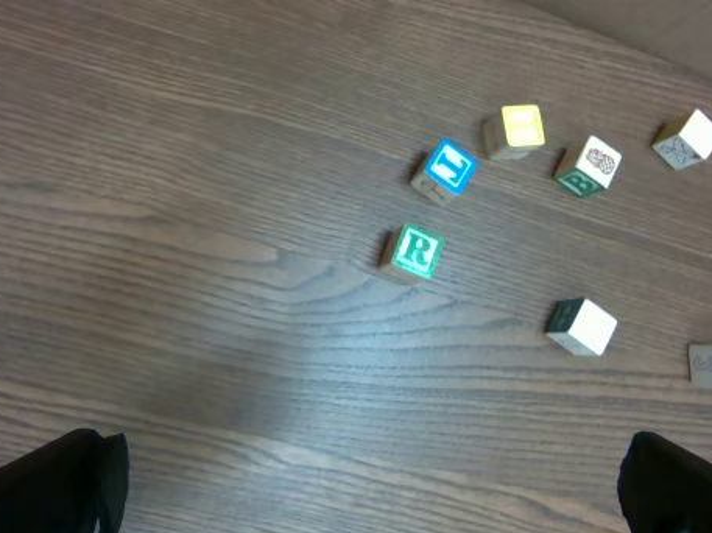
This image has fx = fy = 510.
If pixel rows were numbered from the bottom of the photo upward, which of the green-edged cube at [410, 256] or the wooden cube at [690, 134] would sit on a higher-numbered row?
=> the wooden cube
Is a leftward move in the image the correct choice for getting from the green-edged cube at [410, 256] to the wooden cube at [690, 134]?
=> no
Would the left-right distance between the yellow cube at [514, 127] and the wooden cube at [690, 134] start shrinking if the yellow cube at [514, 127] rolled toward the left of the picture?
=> no
